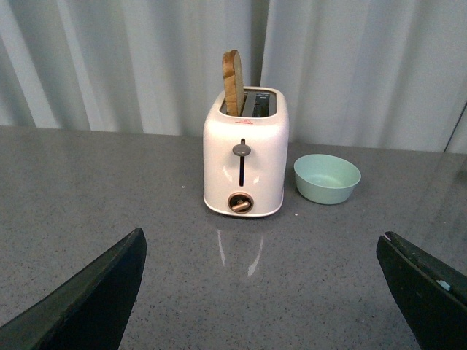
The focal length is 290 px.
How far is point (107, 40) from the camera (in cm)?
66.2
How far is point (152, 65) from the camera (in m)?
0.662
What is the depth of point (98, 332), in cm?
7.3
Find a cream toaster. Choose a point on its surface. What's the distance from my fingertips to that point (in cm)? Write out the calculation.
Where the fingertips would meet: pixel (258, 240), depth ≈ 10.2 cm
Cream toaster: pixel (244, 146), depth ≈ 38.3 cm
Forward = object depth - fingertip depth = 38.3 - 10.2 = 28.1 cm
Right of the fingertips ≈ 0.5 cm
Down from the fingertips ≈ -6.5 cm
Distance = √(forward² + right² + down²) = √(28.1² + 0.5² + (-6.5)²) = 28.8 cm
